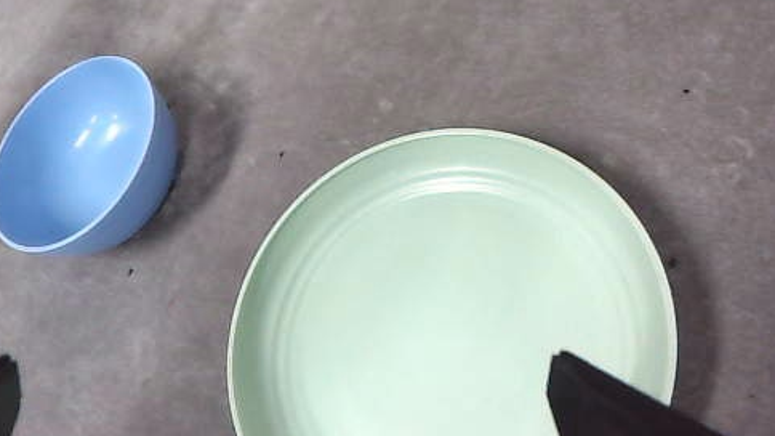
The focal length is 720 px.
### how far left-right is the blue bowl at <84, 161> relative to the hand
Should be 0.139 m to the left.

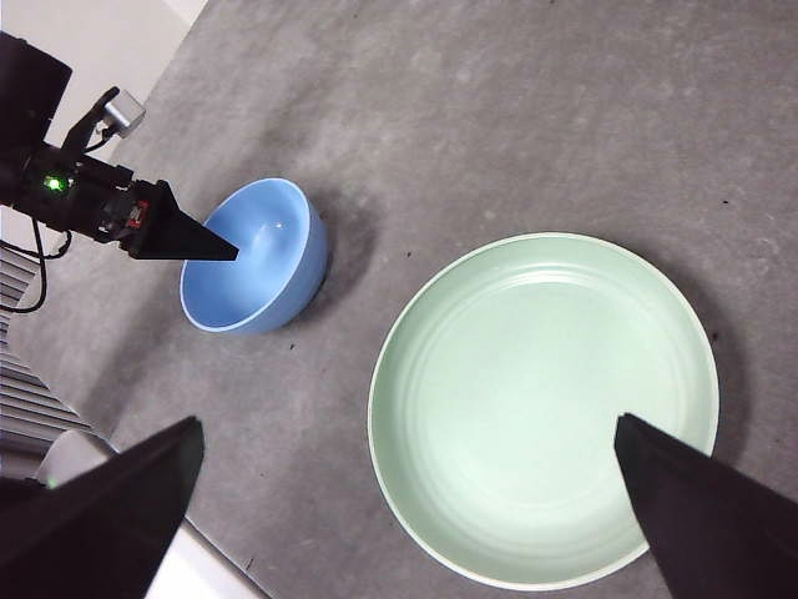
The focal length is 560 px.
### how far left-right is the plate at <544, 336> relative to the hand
Should be 0.082 m to the right.

